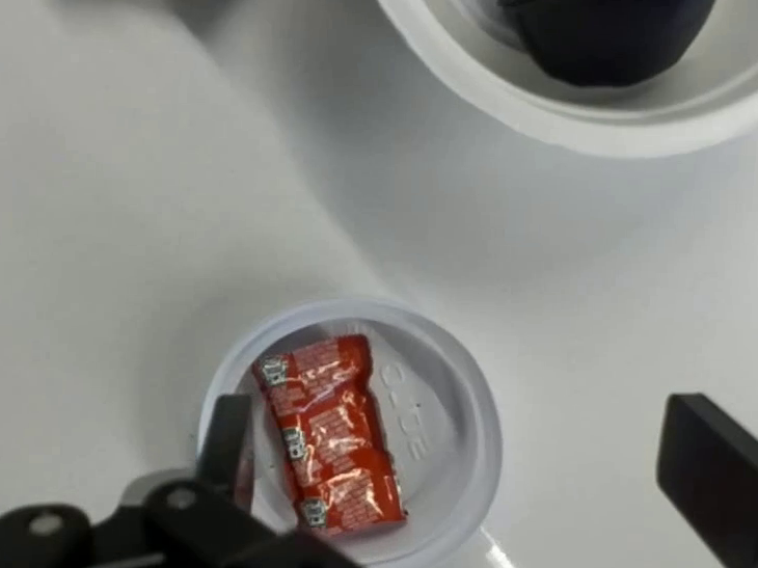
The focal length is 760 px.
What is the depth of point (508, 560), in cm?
26.2
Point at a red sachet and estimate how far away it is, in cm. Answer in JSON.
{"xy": [334, 445], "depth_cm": 23.2}
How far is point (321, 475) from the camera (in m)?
0.23
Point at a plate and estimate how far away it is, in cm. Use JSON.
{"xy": [452, 466], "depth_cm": 24.0}
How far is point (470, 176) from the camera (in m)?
0.24
